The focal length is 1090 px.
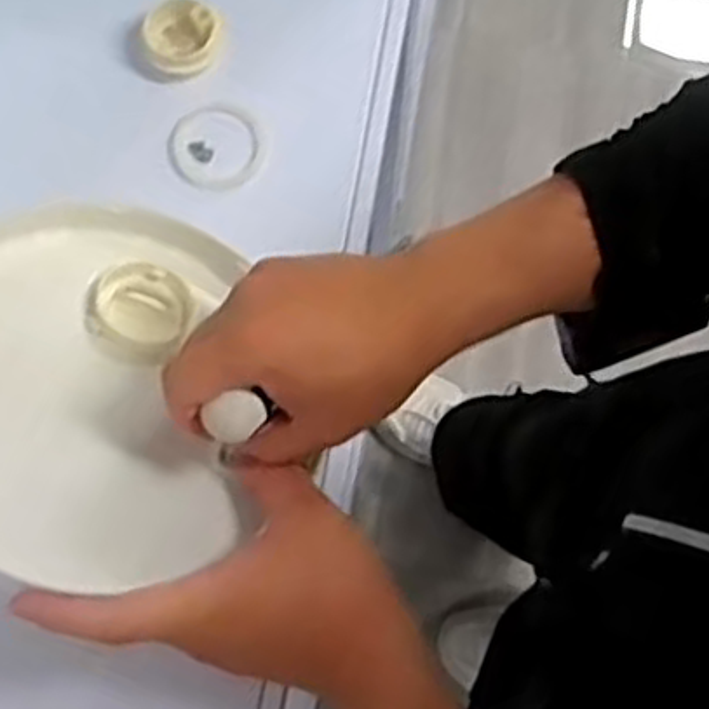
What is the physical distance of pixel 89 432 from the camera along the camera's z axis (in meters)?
0.531

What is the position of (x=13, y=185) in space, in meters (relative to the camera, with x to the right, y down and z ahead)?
(-0.241, -0.120, 0.775)

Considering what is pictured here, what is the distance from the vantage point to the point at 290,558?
486 mm

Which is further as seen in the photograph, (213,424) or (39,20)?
(39,20)

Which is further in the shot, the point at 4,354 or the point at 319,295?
the point at 4,354

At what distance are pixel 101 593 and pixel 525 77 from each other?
1.246 m

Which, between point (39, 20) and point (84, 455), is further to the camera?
point (39, 20)

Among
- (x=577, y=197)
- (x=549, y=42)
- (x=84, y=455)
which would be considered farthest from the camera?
(x=549, y=42)

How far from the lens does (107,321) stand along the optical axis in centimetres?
56.8

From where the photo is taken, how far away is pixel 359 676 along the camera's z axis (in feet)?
1.576

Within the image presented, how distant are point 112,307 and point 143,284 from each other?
0.023 metres

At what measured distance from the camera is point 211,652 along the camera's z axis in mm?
494

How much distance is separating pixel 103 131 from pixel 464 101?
85.2 cm

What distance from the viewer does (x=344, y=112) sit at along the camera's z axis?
76.0 cm

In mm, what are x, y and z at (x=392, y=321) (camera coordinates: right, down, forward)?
(17, -14, 469)

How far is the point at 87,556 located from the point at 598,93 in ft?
4.332

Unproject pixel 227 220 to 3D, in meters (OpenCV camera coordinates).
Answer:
(-0.092, -0.098, 0.793)

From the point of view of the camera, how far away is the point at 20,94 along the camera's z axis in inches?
29.74

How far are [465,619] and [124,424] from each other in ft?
3.317

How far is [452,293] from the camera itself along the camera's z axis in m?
0.465

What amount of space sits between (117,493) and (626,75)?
1323 mm

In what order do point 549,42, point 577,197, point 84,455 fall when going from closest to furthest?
1. point 577,197
2. point 84,455
3. point 549,42

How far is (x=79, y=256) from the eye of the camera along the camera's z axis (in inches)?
23.13
